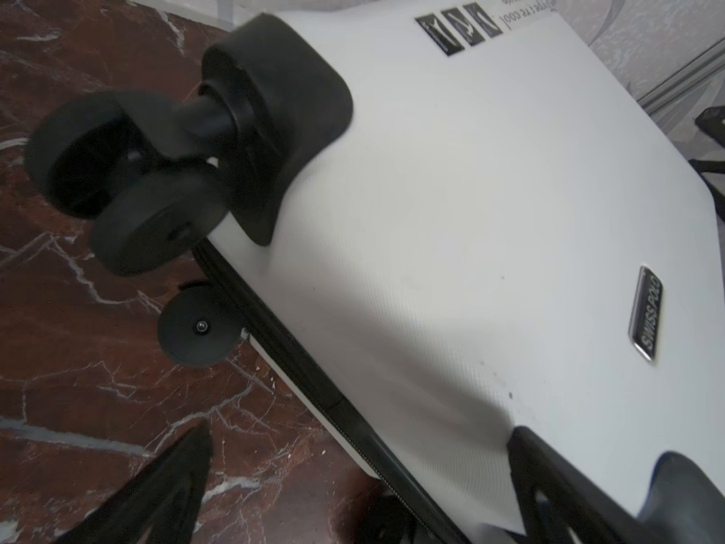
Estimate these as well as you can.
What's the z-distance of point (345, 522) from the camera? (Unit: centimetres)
26 cm
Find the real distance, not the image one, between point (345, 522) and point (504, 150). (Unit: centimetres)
29 cm
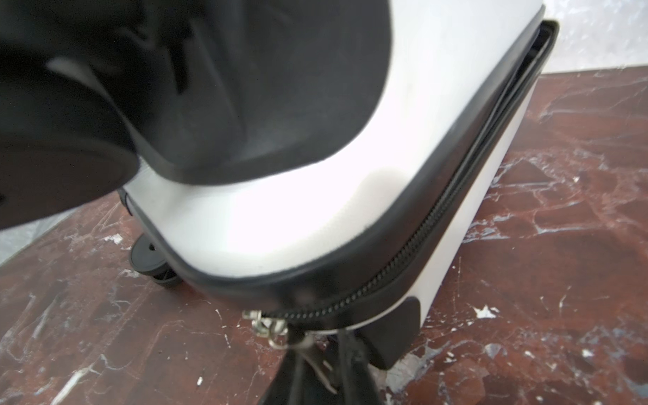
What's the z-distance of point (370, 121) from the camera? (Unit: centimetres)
7 cm
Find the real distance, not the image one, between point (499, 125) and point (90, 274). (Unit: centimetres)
48 cm
